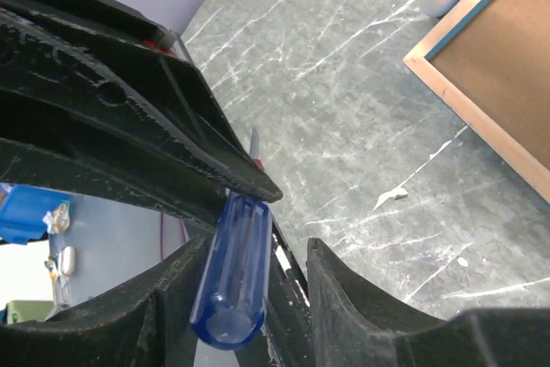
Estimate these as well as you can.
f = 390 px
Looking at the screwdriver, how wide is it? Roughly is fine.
Maybe 2 centimeters.
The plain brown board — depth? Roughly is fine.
28 centimeters from the camera.
